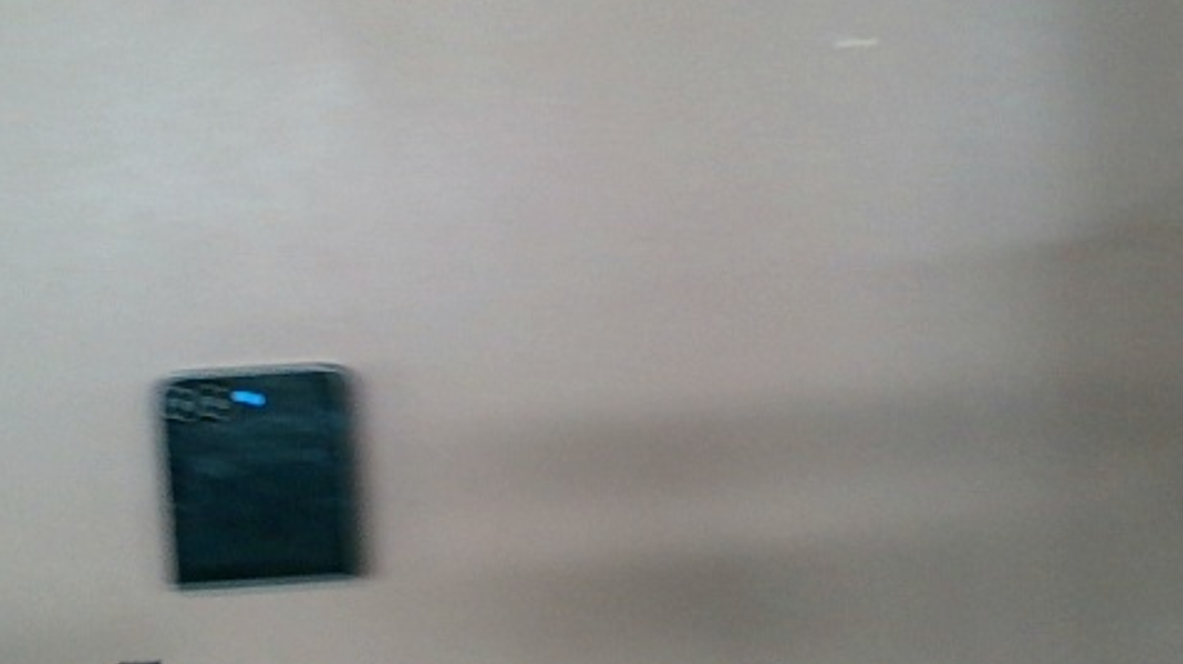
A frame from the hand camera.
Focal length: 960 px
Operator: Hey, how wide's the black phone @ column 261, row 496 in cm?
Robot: 7.2
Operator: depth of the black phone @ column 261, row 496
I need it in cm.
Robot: 36.9
